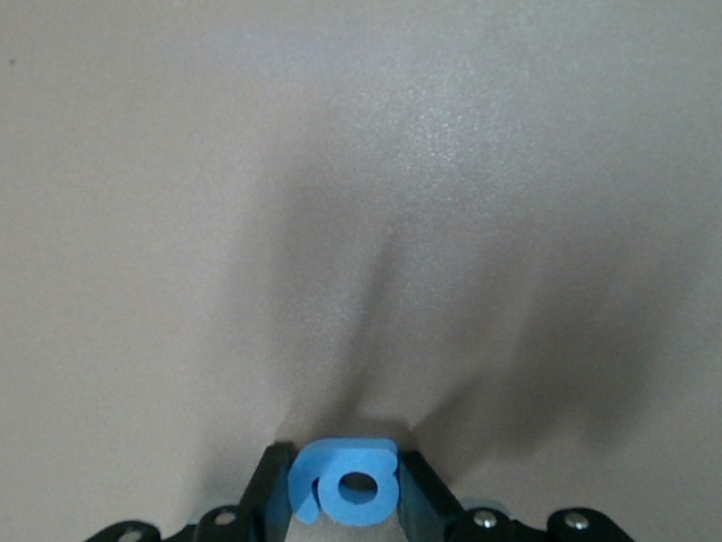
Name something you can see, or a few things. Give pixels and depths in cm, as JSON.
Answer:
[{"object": "blue letter", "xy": [345, 483], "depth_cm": 14.9}]

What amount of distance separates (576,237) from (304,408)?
91mm

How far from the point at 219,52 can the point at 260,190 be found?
40 mm

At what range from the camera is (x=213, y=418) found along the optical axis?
6.15 inches

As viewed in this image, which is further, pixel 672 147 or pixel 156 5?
pixel 156 5

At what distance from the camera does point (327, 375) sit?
0.149 meters

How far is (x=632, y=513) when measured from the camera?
137 millimetres

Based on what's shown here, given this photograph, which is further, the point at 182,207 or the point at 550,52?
the point at 182,207

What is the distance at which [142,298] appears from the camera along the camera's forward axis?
0.157 m

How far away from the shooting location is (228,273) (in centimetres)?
15.1

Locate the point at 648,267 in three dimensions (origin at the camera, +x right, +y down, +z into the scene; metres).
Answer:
(0.075, -0.001, 0.131)

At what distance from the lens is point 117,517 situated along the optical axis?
165mm

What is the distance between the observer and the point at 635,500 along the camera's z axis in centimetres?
13.6

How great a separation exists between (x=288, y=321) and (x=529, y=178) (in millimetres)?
78

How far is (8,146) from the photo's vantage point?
160 millimetres

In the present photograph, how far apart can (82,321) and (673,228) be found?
17.2 centimetres

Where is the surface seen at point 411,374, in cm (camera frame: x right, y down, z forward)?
(1.4, 2.9, 14.4)
